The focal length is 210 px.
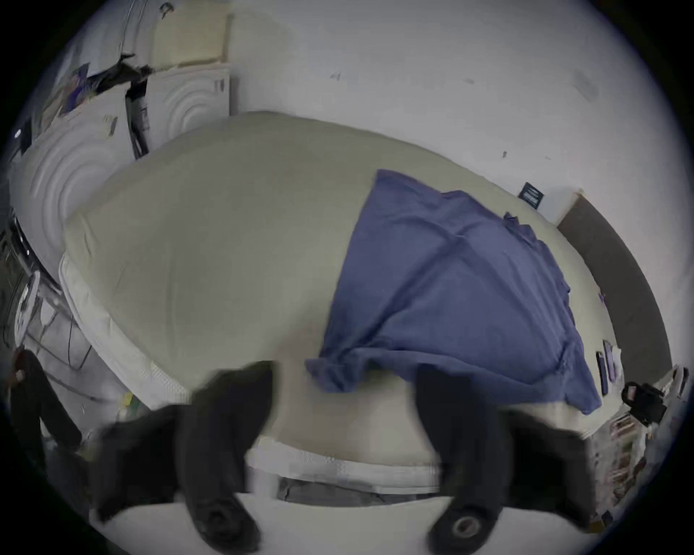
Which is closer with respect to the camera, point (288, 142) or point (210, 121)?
point (288, 142)

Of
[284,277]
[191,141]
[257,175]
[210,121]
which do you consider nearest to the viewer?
[284,277]

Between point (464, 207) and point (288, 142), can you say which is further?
point (288, 142)

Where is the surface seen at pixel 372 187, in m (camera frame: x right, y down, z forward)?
(0.054, -0.194, 0.409)

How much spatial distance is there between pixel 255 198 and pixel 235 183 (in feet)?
0.27

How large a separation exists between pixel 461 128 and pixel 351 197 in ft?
3.02

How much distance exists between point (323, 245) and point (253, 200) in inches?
6.32

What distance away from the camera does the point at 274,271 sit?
240 mm

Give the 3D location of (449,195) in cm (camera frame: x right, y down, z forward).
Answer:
(25.4, -20.6, 44.4)

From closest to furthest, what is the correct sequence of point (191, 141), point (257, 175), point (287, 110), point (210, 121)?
point (257, 175), point (191, 141), point (210, 121), point (287, 110)

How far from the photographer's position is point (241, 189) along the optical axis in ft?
1.09

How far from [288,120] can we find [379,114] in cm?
45.4

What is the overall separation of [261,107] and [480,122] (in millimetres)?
1234

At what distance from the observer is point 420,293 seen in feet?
0.85

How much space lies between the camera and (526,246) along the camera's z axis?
0.42 meters

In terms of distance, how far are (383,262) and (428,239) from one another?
4.06 inches

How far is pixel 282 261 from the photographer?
0.25m

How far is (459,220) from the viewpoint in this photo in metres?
0.38

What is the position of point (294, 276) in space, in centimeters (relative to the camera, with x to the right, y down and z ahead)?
(-6.4, -0.3, 24.3)

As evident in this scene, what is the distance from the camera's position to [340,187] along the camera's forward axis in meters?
0.39

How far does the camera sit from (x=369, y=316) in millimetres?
228

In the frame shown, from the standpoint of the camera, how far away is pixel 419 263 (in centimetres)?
28.4

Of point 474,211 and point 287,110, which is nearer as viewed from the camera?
point 474,211
